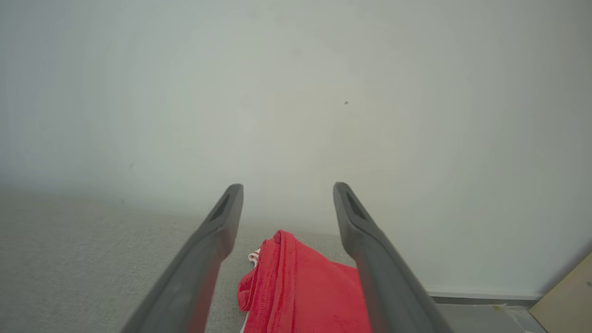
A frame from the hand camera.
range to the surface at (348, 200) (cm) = 9.8
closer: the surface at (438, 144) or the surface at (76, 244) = surface at (76, 244)
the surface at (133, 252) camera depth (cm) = 26.2
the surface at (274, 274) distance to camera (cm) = 24.1
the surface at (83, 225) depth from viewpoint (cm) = 28.0
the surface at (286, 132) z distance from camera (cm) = 42.5
